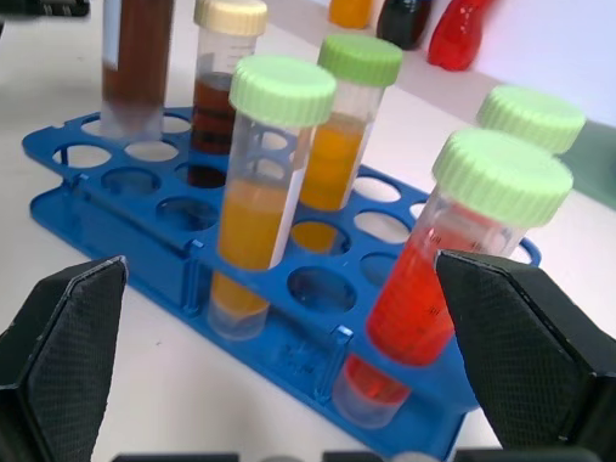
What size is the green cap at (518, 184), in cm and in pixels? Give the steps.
Physical span ≈ 3.2 cm
Edges: (443, 150), (560, 203)
Span in the image = √((560 - 443)² + (203 - 150)²) = 128 px
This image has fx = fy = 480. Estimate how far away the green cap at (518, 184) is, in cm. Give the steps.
Depth = focal length · physical span / span in the image = 480 · 3.2 / 128 = 12.0 cm
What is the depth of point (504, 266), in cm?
8.2
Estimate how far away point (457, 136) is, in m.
0.14
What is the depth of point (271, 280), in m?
0.19
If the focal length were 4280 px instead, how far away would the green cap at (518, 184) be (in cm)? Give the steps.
Depth = focal length · physical span / span in the image = 4280 · 3.2 / 128 = 107.0 cm
